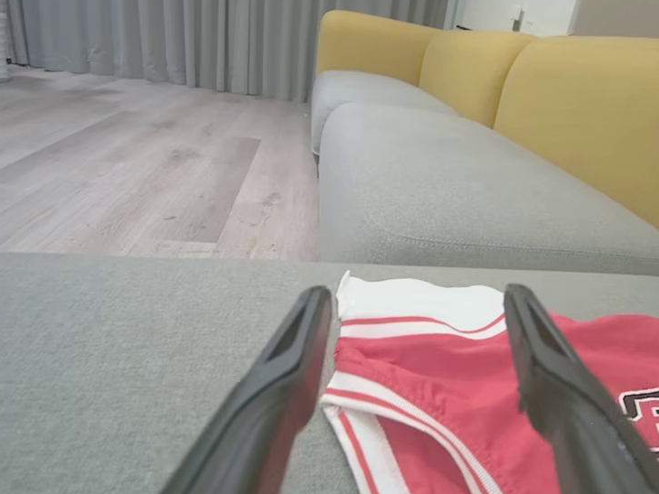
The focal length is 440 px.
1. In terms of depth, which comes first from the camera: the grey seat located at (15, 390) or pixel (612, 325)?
the grey seat located at (15, 390)
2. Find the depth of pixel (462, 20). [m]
2.87 metres
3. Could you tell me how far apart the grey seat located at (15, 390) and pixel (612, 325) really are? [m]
0.35 metres
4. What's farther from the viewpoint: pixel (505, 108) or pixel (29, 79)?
pixel (29, 79)
